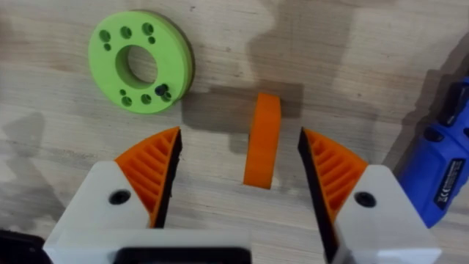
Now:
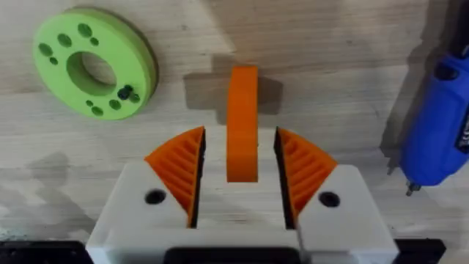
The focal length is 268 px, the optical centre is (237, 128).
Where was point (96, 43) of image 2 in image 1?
[152, 42]
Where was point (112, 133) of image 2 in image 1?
[127, 127]
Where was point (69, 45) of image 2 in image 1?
[128, 37]
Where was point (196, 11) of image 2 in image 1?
[243, 39]
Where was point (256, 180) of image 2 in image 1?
[269, 188]
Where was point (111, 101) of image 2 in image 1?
[143, 95]
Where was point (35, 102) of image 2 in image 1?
[66, 81]
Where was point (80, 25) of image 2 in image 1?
[145, 23]
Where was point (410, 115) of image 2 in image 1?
[397, 170]
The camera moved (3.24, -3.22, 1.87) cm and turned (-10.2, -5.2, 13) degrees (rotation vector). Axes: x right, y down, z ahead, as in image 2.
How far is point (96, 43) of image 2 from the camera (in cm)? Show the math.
Match in image 1: (152, 42)
Lens distortion: small
With the camera's turn undone = (152, 42) rotated by (10.2, 5.2, -13) degrees = (150, 10)
Parallax in x = 150 - 96 = 54 px
Pixels from centre = 150 - 237 = -87 px
Depth = (focal length * move right - pixels from centre * move ahead) / parallax = (268 * 3.24 - (-87) * 1.87) / 54 = (868.32 - (-162.69)) / 54 = 1031.01 / 54 = 19.1 cm
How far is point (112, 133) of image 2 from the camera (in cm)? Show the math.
Match in image 1: (127, 127)
Lens distortion: small
With the camera's turn undone = (127, 127) rotated by (10.2, 5.2, -13) degrees = (151, 102)
Parallax in x = 151 - 112 = 39 px
Pixels from centre = 151 - 237 = -86 px
Depth = (focal length * move right - pixels from centre * move ahead) / parallax = (268 * 3.24 - (-86) * 1.87) / 39 = (868.32 - (-160.82)) / 39 = 1029.14 / 39 = 26.4 cm
